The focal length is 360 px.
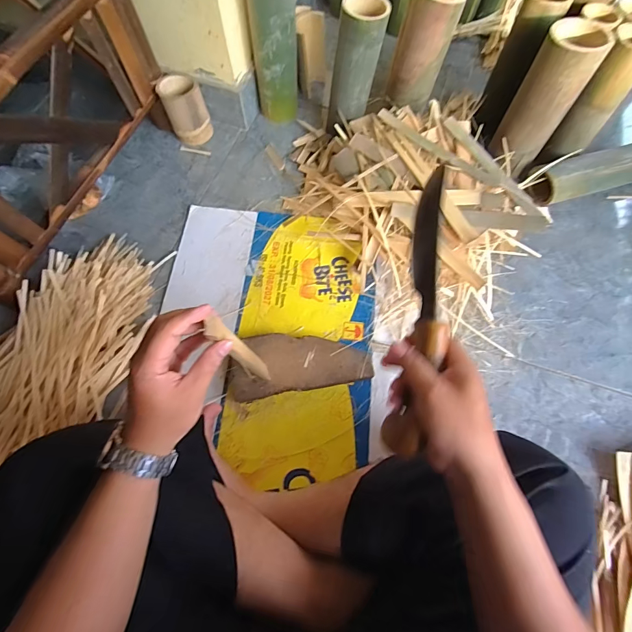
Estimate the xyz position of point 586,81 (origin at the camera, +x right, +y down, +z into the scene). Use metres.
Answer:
(0.479, -0.418, 0.619)

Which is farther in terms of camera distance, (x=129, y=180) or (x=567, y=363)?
(x=129, y=180)

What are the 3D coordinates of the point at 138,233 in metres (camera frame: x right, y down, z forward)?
(-0.367, -0.172, 0.744)

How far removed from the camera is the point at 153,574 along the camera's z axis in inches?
15.71

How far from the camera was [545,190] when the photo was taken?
777 millimetres

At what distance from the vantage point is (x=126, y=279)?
681 mm

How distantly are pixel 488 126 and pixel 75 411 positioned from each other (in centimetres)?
98.2

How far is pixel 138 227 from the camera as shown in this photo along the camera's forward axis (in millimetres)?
754

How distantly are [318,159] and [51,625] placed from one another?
2.673 feet

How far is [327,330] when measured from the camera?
0.685 metres

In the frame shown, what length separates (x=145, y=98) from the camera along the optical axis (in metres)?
0.730

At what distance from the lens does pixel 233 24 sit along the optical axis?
68.5 centimetres

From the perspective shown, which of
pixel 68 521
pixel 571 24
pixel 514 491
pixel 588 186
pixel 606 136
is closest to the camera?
pixel 514 491

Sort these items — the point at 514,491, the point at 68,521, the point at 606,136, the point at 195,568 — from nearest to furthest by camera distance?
the point at 514,491 < the point at 68,521 < the point at 195,568 < the point at 606,136

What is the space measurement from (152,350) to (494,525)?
0.325 meters

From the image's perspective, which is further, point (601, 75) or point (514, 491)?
point (601, 75)

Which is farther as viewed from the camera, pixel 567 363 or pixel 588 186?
pixel 588 186

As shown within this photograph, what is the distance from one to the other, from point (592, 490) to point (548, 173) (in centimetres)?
59.0

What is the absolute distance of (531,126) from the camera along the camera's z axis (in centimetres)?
70.2

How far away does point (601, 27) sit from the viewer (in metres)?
0.594

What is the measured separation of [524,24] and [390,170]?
364 mm

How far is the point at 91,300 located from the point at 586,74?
0.928 metres

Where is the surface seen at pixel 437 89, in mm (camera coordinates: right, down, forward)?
(340, -636, 982)
